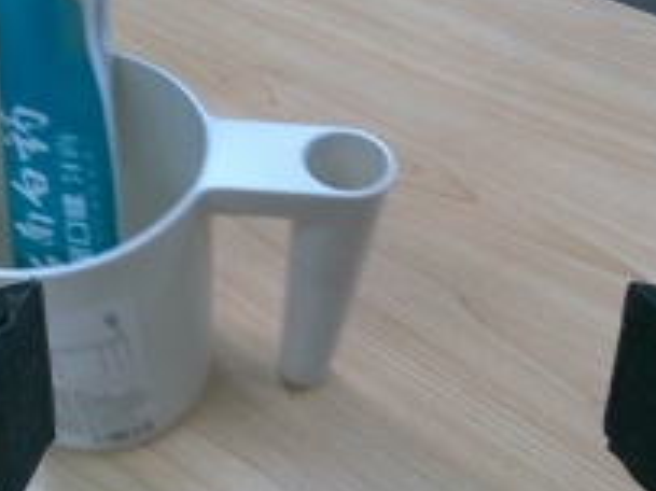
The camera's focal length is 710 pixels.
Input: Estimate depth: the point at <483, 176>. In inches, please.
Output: 12.1
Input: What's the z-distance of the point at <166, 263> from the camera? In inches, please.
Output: 6.1
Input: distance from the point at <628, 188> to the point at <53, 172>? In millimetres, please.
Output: 246
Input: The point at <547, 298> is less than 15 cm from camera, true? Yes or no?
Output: no
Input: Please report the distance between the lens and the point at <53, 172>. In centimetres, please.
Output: 15.9
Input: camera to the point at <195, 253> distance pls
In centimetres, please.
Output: 16.6
